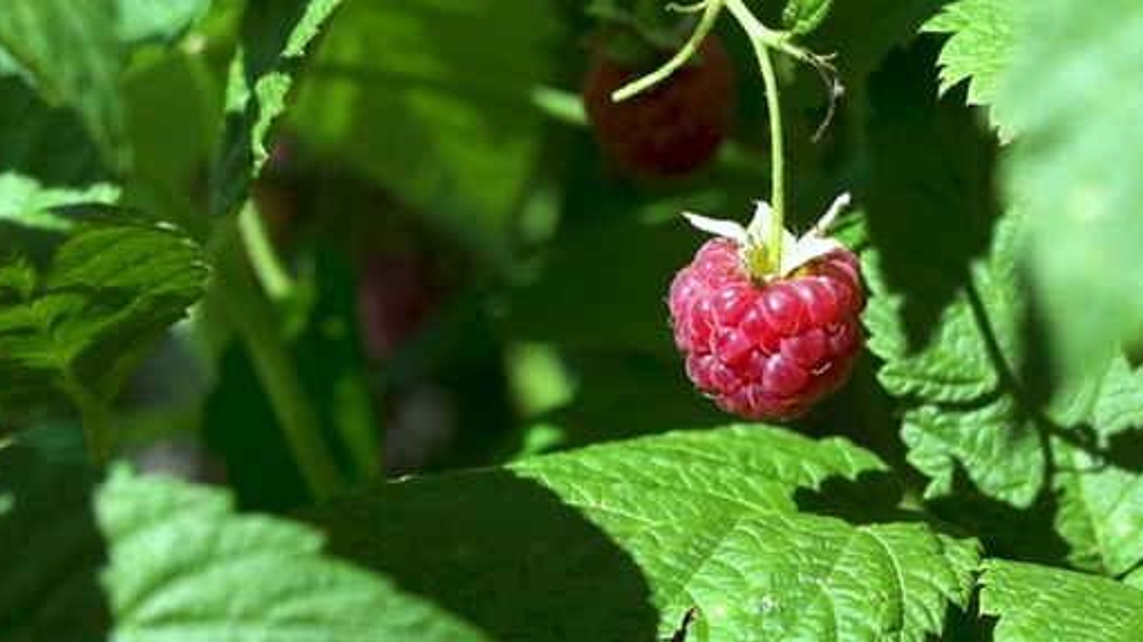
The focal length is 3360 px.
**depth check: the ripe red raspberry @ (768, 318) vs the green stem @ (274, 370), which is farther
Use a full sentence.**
Given the ripe red raspberry @ (768, 318) and the green stem @ (274, 370), the farther one from the lens is the green stem.

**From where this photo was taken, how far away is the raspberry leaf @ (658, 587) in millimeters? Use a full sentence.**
The raspberry leaf @ (658, 587) sits 326 millimetres from the camera.

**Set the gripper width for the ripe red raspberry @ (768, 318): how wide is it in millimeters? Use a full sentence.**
A gripper closing on the ripe red raspberry @ (768, 318) needs an opening of about 18 millimetres.

